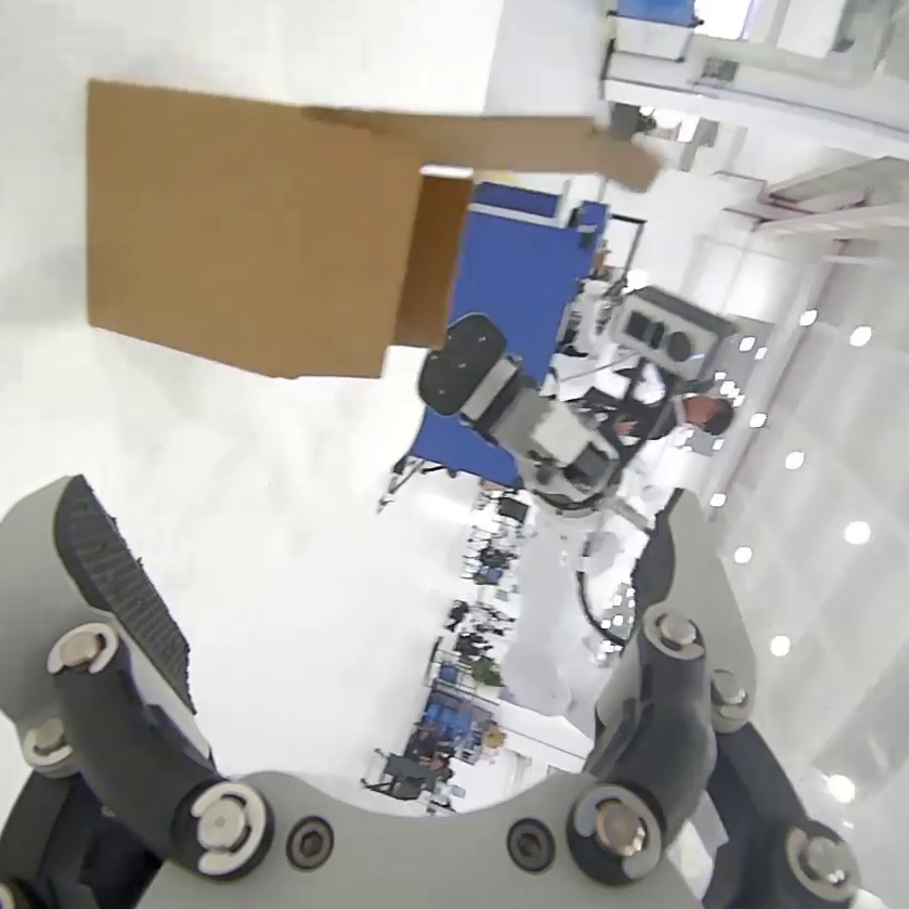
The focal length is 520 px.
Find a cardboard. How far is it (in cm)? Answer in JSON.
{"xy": [262, 237], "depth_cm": 16.6}
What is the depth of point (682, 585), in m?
0.095
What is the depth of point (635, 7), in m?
4.315
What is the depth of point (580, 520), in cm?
38.0
